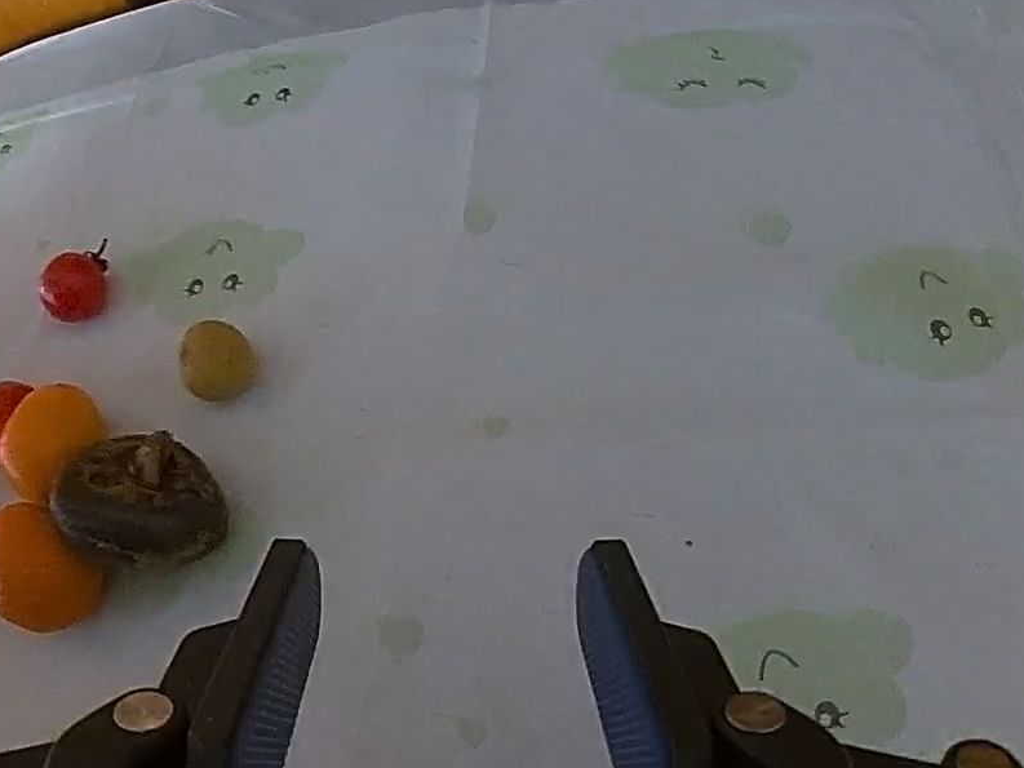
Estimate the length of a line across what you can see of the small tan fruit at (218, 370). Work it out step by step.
Real size ≈ 2.5 cm
Opposite edges: (218, 320), (218, 402)
Size in the image = 402 - 320 = 82 px
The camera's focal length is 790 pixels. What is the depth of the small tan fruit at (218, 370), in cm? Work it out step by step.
Depth = focal length · real size / size in the image = 790 · 2.5 / 82 = 24.1 cm
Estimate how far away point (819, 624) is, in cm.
16.5
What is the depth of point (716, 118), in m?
0.249
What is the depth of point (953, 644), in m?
0.151
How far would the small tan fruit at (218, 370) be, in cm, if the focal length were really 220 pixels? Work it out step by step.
Depth = focal length · real size / size in the image = 220 · 2.5 / 82 = 6.7 cm
